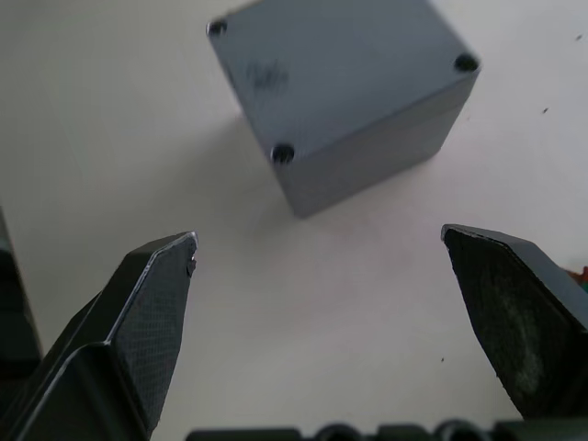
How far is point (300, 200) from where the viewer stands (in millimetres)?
144

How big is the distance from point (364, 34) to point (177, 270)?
0.335 feet

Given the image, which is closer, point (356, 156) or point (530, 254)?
point (530, 254)

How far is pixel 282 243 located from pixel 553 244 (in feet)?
0.365

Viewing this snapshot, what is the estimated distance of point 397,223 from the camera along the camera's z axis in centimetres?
15.7

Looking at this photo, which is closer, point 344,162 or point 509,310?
point 509,310

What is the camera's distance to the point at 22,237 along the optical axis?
195 millimetres

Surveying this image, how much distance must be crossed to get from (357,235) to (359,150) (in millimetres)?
45

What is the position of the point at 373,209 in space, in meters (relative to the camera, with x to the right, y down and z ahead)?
(0.036, -0.004, 0.162)

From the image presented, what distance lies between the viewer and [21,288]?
0.622ft

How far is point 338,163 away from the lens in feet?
0.422

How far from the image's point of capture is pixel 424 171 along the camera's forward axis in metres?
0.163

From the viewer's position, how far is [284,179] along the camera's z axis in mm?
125

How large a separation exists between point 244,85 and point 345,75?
0.117 ft

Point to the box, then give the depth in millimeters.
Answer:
(340, 83), 123 millimeters

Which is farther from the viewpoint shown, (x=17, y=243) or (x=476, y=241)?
(x=17, y=243)

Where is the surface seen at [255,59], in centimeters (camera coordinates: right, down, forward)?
(-1.4, -5.8, 13.0)

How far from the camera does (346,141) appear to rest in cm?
11.8
